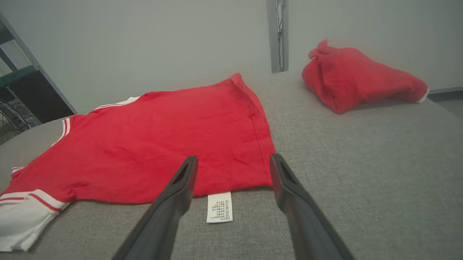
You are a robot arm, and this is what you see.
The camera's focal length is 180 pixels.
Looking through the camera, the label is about eighteen centimetres away.
